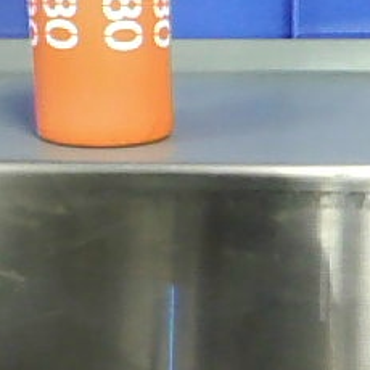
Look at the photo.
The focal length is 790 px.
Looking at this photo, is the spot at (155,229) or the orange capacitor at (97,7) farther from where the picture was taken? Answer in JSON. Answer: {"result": "orange capacitor at (97,7)"}
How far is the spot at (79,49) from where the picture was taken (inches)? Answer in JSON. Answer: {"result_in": 9.8}
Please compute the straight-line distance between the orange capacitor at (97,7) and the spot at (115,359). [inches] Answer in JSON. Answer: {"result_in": 4.3}
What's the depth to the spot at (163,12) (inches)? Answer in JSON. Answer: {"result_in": 10.3}
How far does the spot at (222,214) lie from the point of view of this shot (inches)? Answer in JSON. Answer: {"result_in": 7.6}
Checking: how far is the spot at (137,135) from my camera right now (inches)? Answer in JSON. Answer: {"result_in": 10.2}
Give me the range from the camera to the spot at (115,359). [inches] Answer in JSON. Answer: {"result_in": 7.9}
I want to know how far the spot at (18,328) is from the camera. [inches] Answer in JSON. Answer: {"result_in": 7.9}
